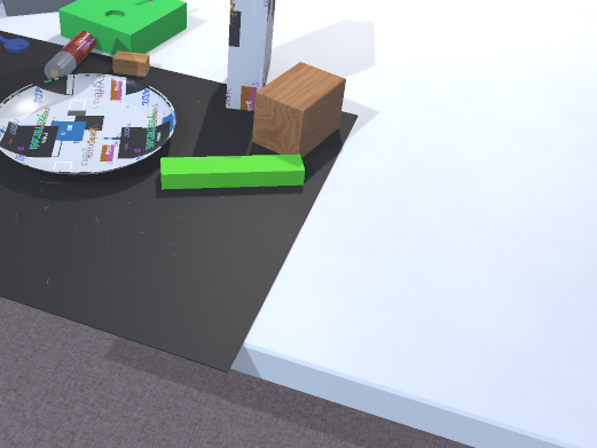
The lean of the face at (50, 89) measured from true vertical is 58 deg.
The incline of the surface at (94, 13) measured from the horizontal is 0 deg.
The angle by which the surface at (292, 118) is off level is 90 deg.
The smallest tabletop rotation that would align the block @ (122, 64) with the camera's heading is 89 deg.
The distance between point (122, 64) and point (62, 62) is 56 mm.
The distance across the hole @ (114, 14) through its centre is 20 mm.
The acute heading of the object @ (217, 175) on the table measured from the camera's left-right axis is 10 deg.
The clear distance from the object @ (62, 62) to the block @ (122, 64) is 30 mm.
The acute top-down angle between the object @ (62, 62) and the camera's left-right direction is 78 deg.
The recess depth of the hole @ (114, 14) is 5 mm.
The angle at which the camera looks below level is 40 deg.
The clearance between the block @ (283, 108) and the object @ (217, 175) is 8 mm.
